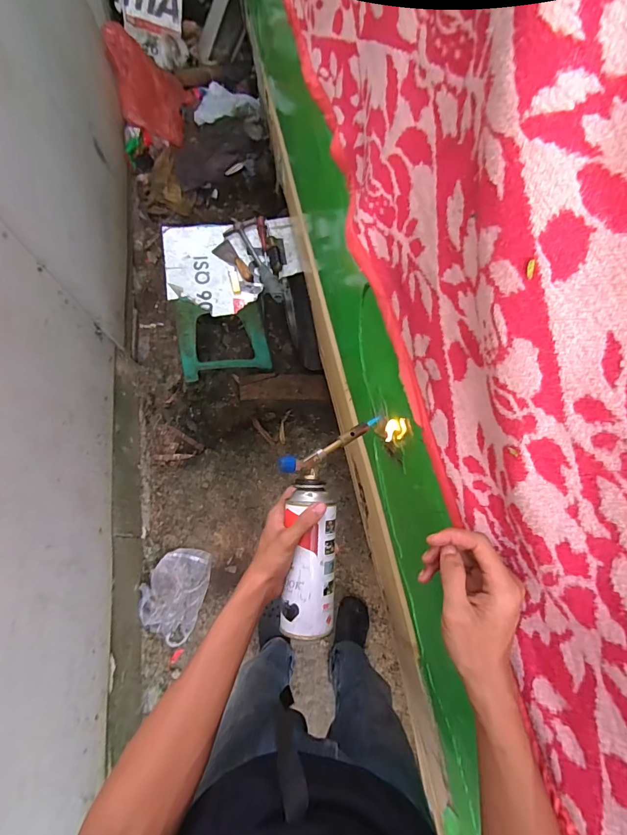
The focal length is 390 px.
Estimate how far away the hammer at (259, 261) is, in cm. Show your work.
Opposite edges: (232, 225), (282, 300)
Physical size across the view ≈ 24.6 cm
Size in the image = √((282 − 232)² + (300 − 225)²) = 90 px
Distance = focal length × physical size / size in the image = 390 × 24.6 / 90 = 106.6 cm
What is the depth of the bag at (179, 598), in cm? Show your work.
Opposite edges: (199, 549), (167, 645)
Physical size across the view ≈ 32.4 cm
Size in the image = √((199 − 167)² + (645 − 549)²) = 101 px
Distance = focal length × physical size / size in the image = 390 × 32.4 / 101 = 125.1 cm
